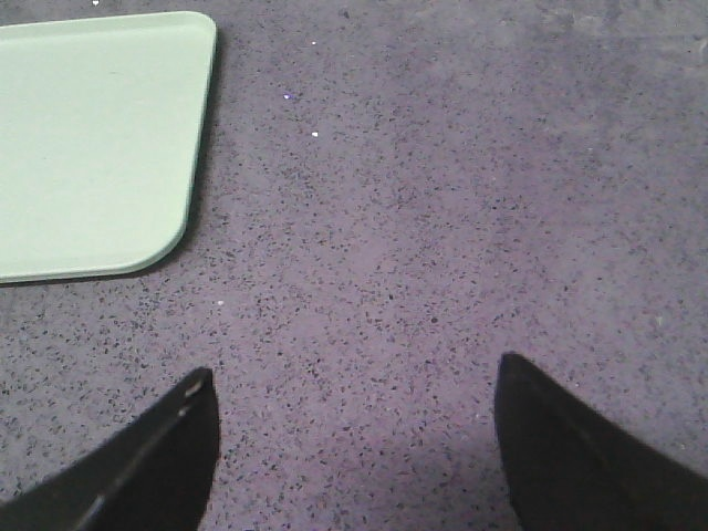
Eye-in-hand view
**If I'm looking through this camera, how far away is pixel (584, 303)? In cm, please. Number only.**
28.7

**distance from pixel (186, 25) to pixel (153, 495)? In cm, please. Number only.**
46.1

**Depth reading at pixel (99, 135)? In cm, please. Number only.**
39.0

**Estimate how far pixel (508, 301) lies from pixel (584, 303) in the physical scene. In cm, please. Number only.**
3.9

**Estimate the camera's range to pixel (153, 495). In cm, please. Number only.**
8.0

